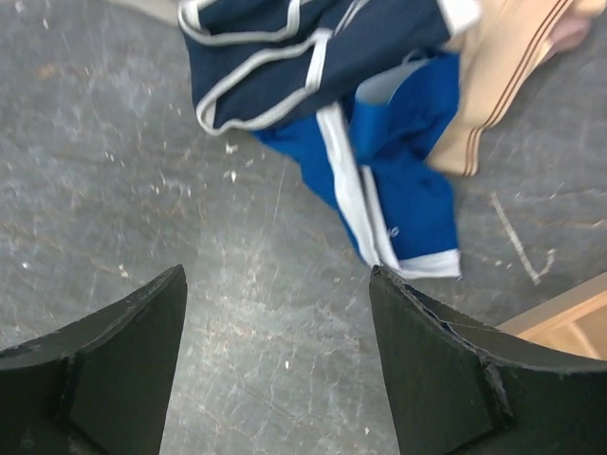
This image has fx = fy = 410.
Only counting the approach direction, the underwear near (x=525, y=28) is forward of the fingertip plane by 188 millimetres.
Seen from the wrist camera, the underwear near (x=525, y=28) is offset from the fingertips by 161 millimetres right.
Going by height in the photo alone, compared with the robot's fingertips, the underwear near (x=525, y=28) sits higher.
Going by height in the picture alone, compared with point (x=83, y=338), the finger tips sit higher.
